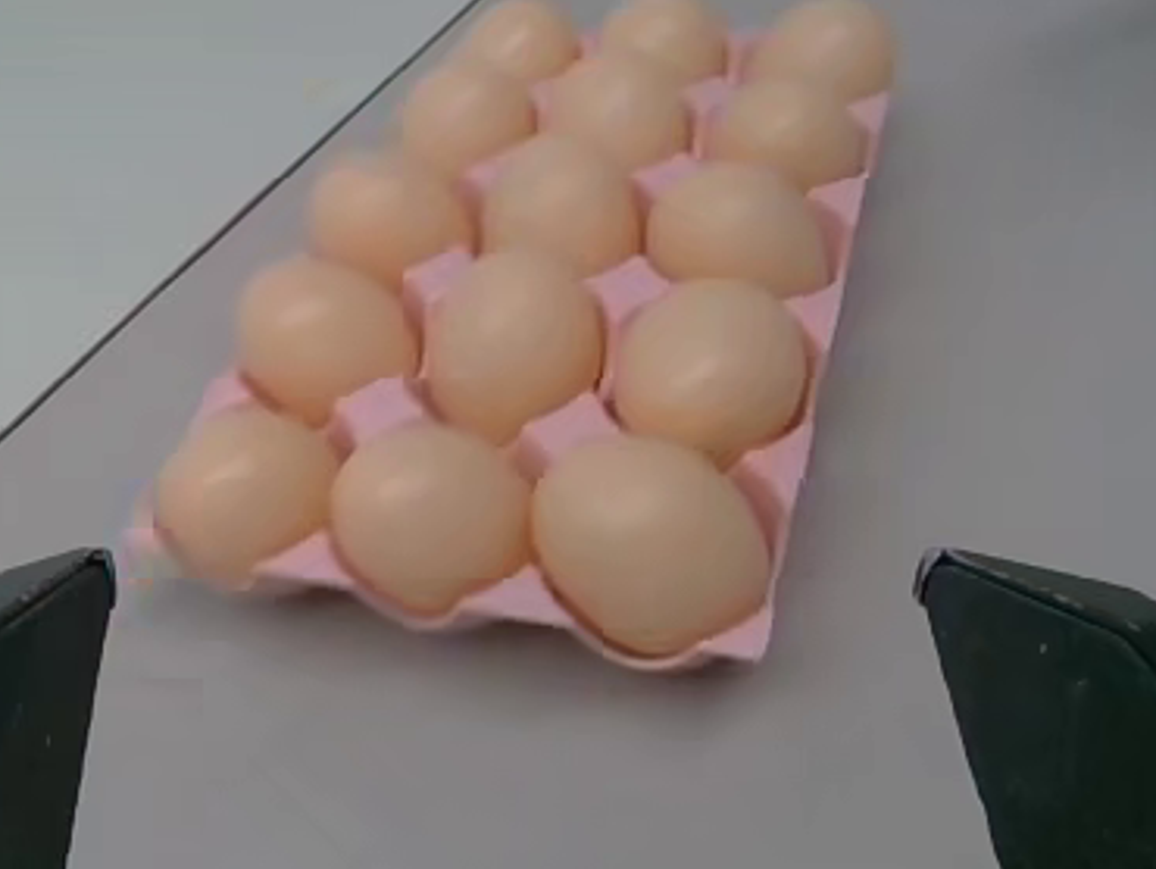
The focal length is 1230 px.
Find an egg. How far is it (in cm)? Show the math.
Pixel: (648, 542)
Edge pixels: (596, 441), (700, 640)
Size in pixels = √((700 - 596)² + (640 - 441)²) = 225 px
Real size ≈ 4.4 cm
Depth = focal length × real size / size in pixels = 1230 × 4.4 / 225 = 24.1 cm
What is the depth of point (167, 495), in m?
0.25
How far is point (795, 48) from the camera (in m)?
0.33
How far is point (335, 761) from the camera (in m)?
0.24
